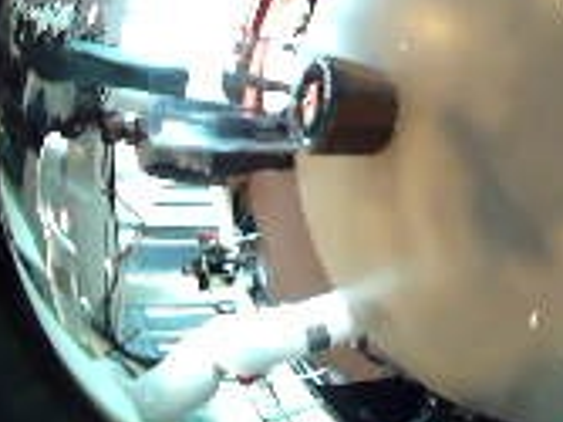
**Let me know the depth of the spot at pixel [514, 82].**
Roughly 4.6 in.

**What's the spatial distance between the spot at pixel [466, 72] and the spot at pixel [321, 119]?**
Roughly 6.0 in.

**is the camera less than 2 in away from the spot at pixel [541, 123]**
No.

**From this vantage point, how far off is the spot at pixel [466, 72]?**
Roughly 6.2 in.

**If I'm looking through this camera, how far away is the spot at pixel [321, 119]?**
Roughly 10.0 in.

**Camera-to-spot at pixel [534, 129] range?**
Roughly 4.4 in.

